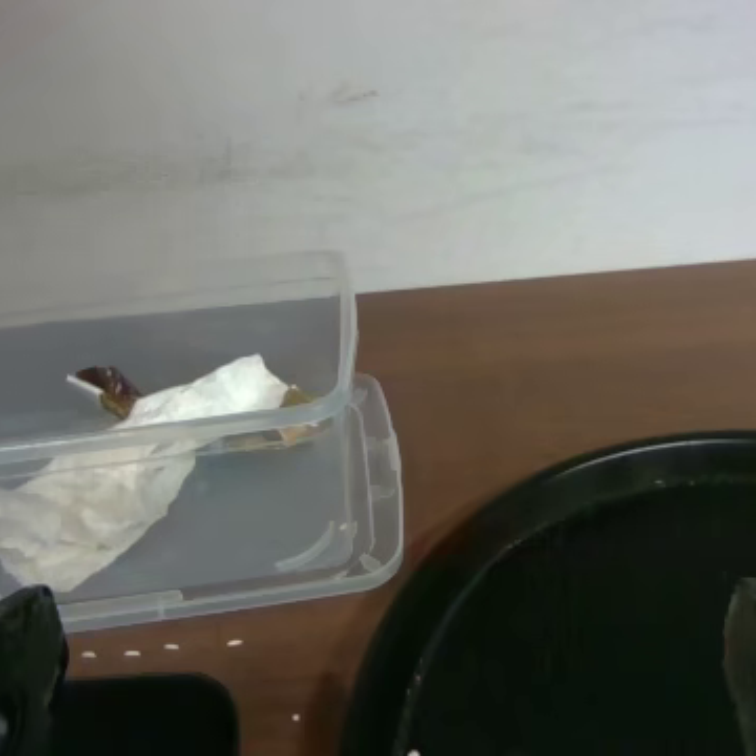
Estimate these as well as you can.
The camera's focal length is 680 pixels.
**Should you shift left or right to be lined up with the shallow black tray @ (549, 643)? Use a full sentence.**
Relative to the end effector, the shallow black tray @ (549, 643) falls on the right.

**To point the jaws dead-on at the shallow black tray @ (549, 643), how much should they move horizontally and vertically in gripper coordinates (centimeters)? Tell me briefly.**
Shift 6.3 centimeters right and 15.2 centimeters down.

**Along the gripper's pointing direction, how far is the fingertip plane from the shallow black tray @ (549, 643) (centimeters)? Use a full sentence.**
The approach depth from the fingertips to the shallow black tray @ (549, 643) is about 13.6 centimeters.

